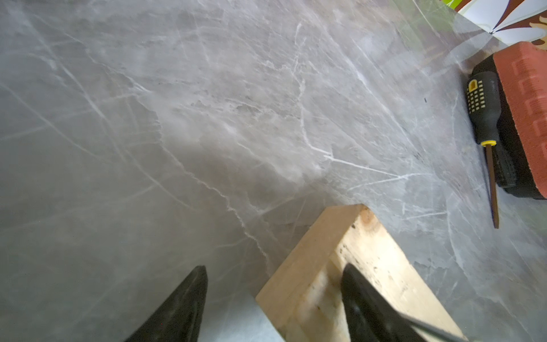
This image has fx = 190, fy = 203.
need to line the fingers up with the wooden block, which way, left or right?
Right, judging by the image.

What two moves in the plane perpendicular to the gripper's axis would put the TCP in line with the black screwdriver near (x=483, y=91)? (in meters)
Go 0.277m to the right and 0.059m up.

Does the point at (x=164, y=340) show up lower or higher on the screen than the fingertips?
The point at (x=164, y=340) is lower in the photo.

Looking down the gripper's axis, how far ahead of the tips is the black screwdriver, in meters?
About 0.205m, forward only.

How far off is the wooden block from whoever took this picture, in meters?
I'd estimate 0.090m.

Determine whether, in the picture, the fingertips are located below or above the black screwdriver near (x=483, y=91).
The fingertips appear below the black screwdriver near (x=483, y=91) in the picture.

